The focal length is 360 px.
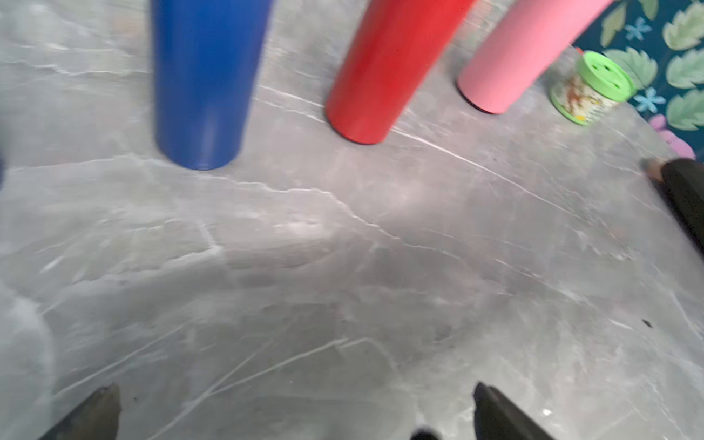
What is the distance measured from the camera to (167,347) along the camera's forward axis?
0.604 ft

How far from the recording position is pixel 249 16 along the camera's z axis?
164 millimetres

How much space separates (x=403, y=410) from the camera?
0.222 metres

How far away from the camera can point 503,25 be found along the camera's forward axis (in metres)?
0.370

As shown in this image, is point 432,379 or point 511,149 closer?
point 432,379

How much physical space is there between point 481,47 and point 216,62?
31.6cm

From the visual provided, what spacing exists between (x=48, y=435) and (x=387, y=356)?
191 mm

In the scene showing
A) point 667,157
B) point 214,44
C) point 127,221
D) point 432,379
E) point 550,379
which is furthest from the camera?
point 667,157

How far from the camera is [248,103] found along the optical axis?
21.8 cm

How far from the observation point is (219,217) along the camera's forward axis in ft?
0.758

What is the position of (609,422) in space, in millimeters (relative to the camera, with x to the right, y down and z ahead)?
(172, 128, 281)

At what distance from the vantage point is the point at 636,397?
30.2 cm

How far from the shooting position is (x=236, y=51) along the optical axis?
17.6 centimetres

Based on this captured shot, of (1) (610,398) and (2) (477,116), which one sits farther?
(2) (477,116)

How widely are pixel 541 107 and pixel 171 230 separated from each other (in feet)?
1.501

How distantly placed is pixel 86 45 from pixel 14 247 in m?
0.167

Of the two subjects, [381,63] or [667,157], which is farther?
[667,157]

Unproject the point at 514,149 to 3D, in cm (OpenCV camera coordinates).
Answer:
(16.9, -7.2, 41.0)

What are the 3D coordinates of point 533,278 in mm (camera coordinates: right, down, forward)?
(144, 44, 322)

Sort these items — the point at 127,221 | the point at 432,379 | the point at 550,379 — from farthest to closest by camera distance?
the point at 550,379, the point at 432,379, the point at 127,221

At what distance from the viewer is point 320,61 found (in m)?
0.357

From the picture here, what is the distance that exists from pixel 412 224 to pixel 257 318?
14.4 cm

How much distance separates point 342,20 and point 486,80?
17.2cm
